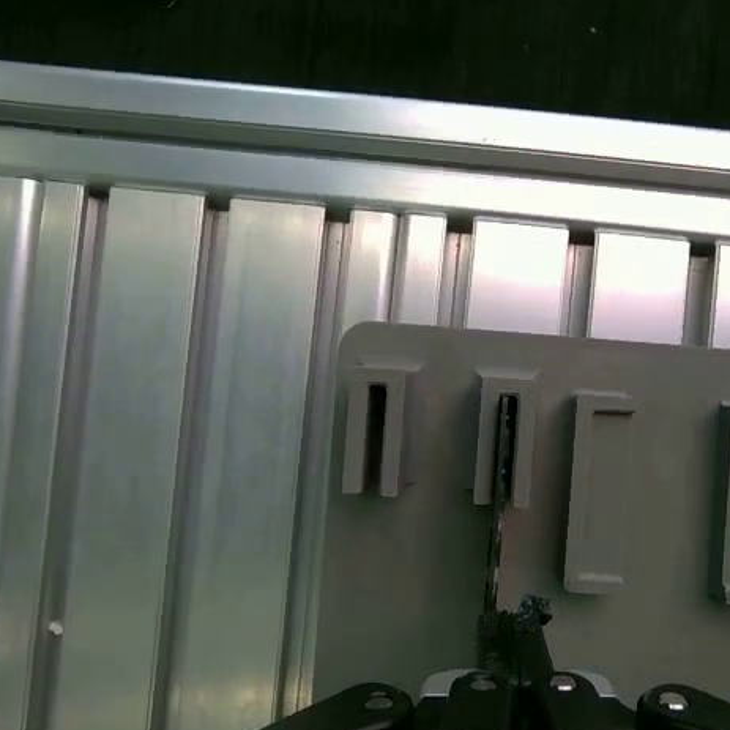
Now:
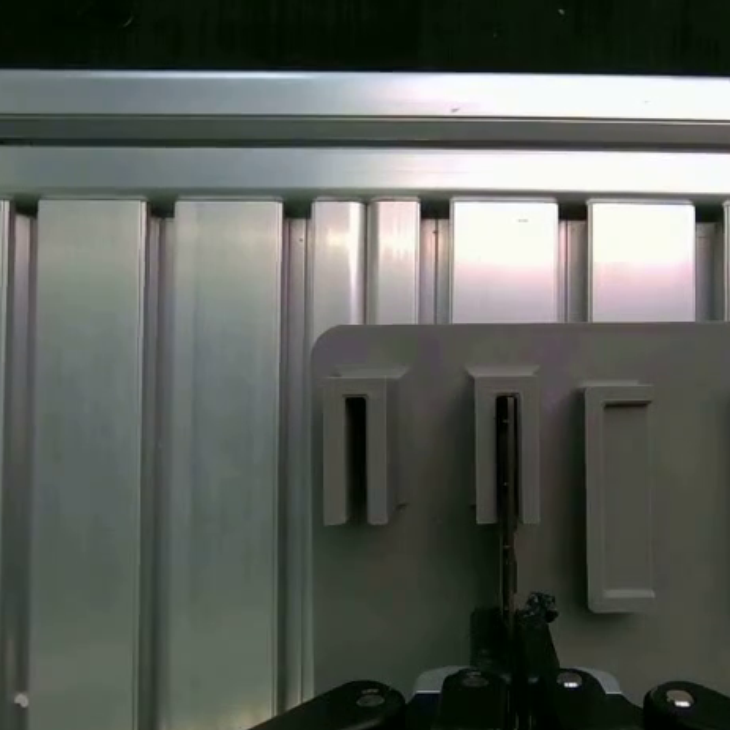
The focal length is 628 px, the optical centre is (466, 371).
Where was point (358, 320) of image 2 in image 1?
[383, 318]
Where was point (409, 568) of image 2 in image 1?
[409, 540]
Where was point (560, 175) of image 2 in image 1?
[573, 205]
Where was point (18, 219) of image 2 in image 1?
[89, 203]
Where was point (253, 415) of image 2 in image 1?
[283, 393]
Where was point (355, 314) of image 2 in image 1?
[381, 313]
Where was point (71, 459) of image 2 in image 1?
[119, 418]
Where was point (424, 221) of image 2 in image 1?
[449, 235]
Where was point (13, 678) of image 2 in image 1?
[49, 610]
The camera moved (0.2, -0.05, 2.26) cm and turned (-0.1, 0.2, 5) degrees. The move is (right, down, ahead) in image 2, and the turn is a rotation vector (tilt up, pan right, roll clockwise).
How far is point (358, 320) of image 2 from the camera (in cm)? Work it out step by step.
In image 1: (383, 318)
Lens distortion: small
Without the rotation = (383, 318) rotated by (0.1, -0.2, -5) degrees = (376, 324)
Shift in x = 376 − 358 = 18 px
Pixels from centre = 376 − 466 = -90 px
Depth = (focal length × move right − pixels from centre × move ahead) ÷ shift = (628 × 0.2 − (-90) × 2.26) ÷ 18 = (125.6 − (-203.4)) ÷ 18 = 329 ÷ 18 = 18.3 cm
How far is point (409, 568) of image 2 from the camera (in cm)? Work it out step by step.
In image 1: (409, 540)
Lens distortion: small
Without the rotation = (409, 540) rotated by (0.1, -0.2, -5) degrees = (422, 543)
Shift in y = 543 − 568 = -25 px
Pixels from centre = 543 − 371 = 172 px
Depth = (focal length × move down − pixels from centre × move ahead) ÷ shift = (628 × (-0.05) − 172 × 2.26) ÷ (-25) = (-31.4 − 388.72) ÷ (-25) = -420.12 ÷ (-25) = 16.8 cm
